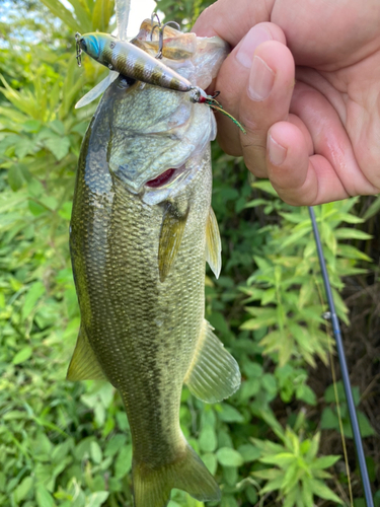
Checking: how far is the fishing lure at (144, 64) from my camera right now (millimetres)? No need to be exact. Return JSON.
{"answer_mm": 196}

Checking: how far is the spot at (233, 86) from my camera right now (millimetres)? No need to be exact. Return JSON.
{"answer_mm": 235}

dist the fishing lure at (144, 64) to the spot at (143, 231) (millimetres)? No need to be exact. Return JSON.
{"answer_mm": 82}

